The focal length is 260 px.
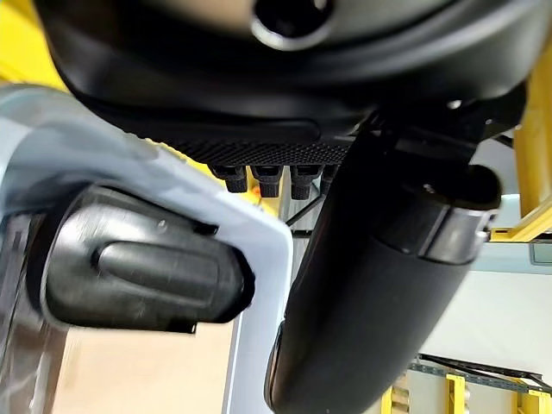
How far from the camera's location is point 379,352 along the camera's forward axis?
0.236 ft

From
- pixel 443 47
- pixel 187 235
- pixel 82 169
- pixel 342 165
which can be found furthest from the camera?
pixel 187 235

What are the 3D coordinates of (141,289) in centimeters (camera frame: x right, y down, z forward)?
(-16.2, 7.7, 29.7)

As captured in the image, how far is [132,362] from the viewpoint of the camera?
11.87 inches

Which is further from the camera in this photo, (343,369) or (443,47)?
(343,369)

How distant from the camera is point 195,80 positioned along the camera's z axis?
5.2 centimetres

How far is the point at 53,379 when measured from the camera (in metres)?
0.240

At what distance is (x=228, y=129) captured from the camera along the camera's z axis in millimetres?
62

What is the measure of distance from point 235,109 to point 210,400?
1.624ft

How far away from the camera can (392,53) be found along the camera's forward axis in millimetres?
45

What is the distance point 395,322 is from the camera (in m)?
0.067

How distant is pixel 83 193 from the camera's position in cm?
24.0

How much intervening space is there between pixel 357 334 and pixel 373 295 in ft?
0.044

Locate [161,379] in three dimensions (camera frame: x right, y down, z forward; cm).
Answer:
(-15.9, 20.2, 34.0)

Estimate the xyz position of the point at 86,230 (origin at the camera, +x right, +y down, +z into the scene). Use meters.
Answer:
(-0.184, 0.009, 0.245)

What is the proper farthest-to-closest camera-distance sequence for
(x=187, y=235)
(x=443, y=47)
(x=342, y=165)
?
(x=187, y=235) > (x=342, y=165) > (x=443, y=47)

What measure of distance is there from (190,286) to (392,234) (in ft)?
1.122

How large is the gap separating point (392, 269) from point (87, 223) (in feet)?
0.910

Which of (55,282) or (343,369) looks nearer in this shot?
(343,369)

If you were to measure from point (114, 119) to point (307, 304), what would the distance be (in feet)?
0.221

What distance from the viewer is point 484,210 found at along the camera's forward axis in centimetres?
5.2

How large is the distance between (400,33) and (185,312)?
0.381 m

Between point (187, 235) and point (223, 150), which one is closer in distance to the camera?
point (223, 150)
